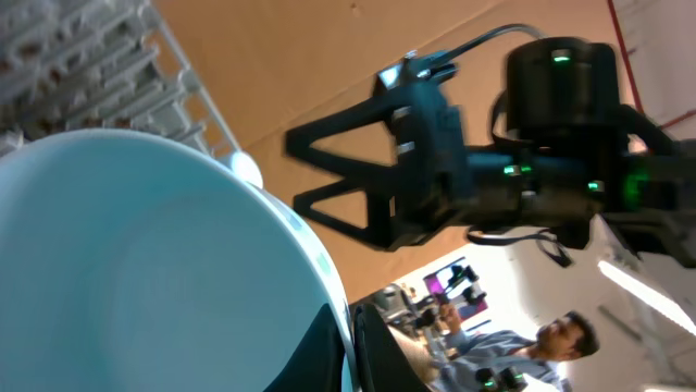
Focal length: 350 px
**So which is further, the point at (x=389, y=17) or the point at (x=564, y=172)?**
The point at (x=389, y=17).

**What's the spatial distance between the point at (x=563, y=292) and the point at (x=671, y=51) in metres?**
2.16 m.

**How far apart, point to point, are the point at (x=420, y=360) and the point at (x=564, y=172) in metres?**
1.80 m.

